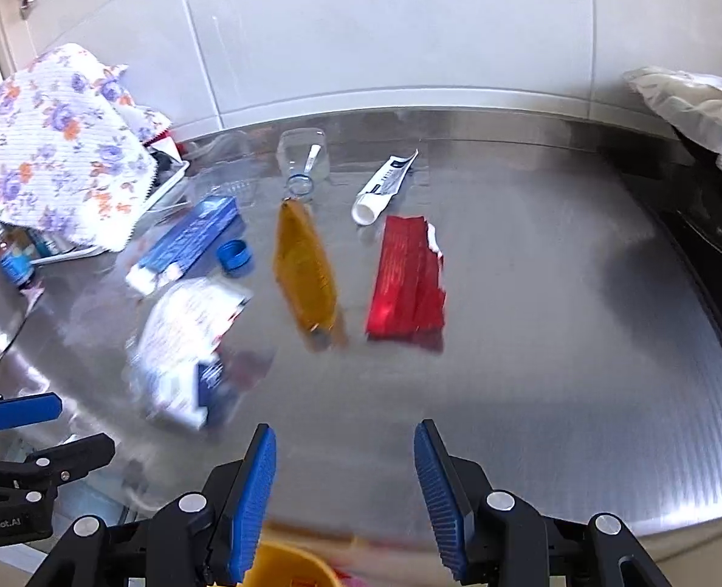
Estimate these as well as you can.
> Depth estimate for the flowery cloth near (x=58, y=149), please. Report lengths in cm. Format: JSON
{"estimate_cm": 39.4}
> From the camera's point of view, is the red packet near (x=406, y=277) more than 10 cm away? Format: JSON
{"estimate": true}
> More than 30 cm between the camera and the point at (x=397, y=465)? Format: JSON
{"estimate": false}
